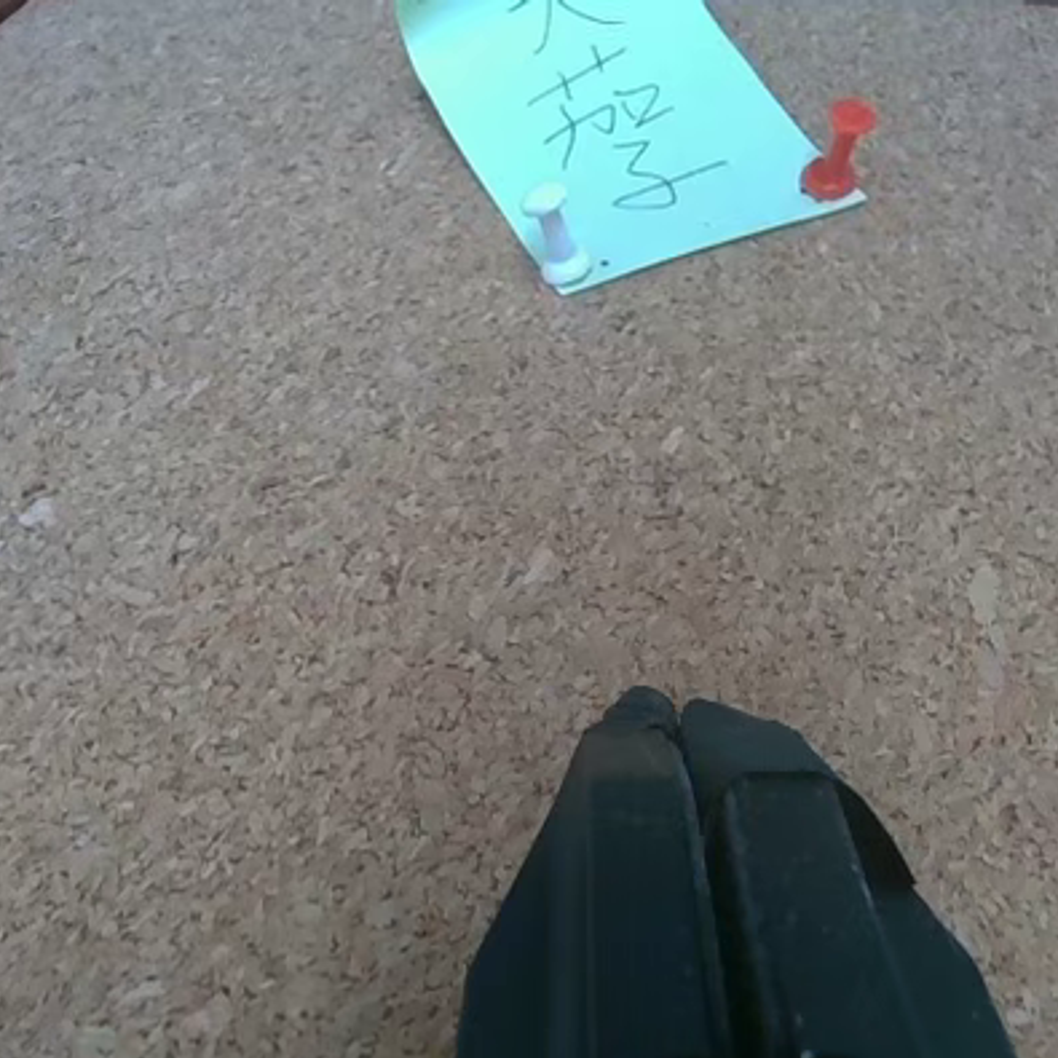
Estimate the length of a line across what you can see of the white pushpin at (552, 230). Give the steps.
True span ~ 1.3 cm
Opposite edges: (537, 189), (571, 282)
Span in the image = sqrt((571 - 537)**2 + (282 - 189)**2) = 99 px
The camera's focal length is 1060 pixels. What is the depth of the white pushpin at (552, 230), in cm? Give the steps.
Depth = focal length * true span / span in the image = 1060 * 1.3 / 99 = 13.9 cm
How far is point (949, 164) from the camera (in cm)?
16.3
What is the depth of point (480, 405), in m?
0.135
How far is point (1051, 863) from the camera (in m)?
0.099
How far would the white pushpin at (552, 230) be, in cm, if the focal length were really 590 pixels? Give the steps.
Depth = focal length * true span / span in the image = 590 * 1.3 / 99 = 7.7 cm
